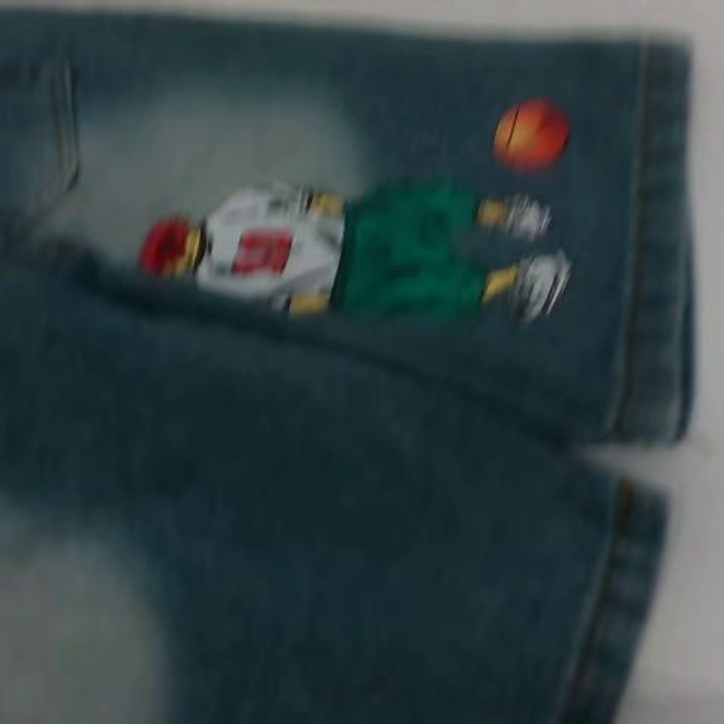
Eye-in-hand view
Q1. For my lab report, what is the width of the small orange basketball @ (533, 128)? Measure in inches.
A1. 1.0

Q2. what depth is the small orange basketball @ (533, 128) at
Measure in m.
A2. 0.337

